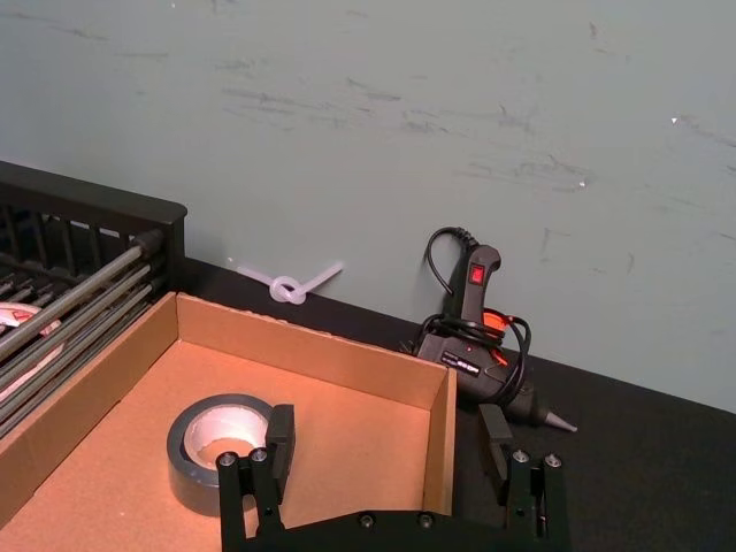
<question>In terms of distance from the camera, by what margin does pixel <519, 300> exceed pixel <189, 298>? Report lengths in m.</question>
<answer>Approximately 0.051 metres</answer>
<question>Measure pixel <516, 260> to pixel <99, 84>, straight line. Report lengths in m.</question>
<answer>Approximately 0.369 metres</answer>
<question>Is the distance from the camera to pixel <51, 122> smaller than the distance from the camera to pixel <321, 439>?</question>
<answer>No</answer>
